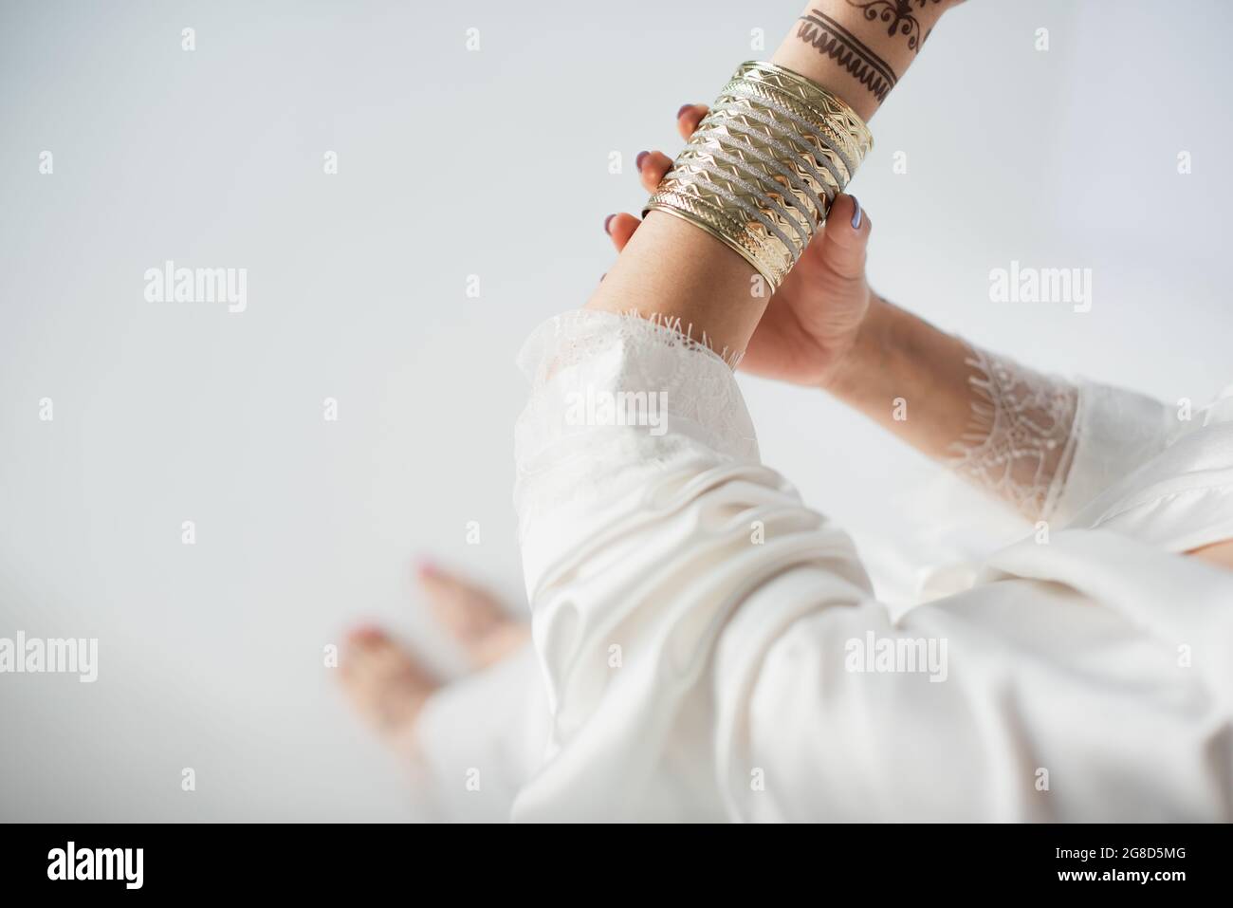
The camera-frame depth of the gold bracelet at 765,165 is 23.9 inches.
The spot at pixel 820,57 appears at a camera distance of 24.0 inches.
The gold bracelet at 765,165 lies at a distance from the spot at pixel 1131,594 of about 9.9 inches.
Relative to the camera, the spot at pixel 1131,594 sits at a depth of 19.0 inches.
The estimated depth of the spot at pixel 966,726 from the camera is 18.6 inches.
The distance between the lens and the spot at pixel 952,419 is 34.0 inches.
